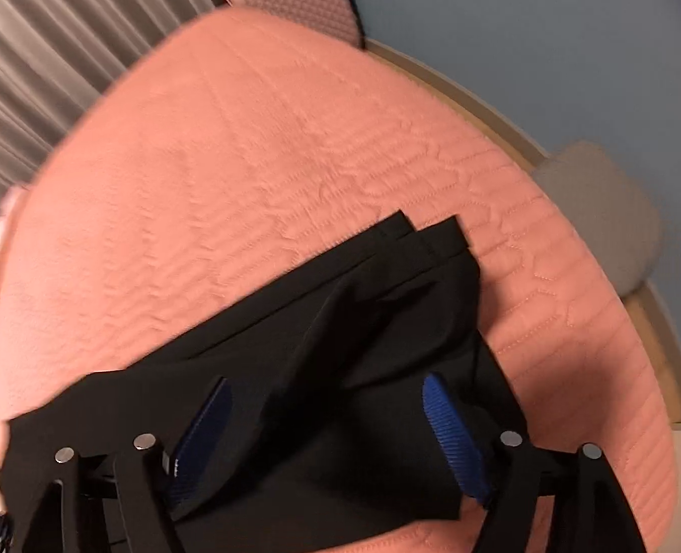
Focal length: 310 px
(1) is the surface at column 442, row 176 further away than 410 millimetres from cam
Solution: no
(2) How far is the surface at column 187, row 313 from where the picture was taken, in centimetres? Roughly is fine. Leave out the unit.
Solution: 21
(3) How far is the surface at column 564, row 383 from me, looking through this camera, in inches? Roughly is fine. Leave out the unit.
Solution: 5
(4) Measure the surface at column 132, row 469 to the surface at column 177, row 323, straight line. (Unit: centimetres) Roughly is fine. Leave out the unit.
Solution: 18
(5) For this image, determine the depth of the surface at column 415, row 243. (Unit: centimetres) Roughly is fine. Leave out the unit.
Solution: 18
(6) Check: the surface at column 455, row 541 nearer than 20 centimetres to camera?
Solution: yes
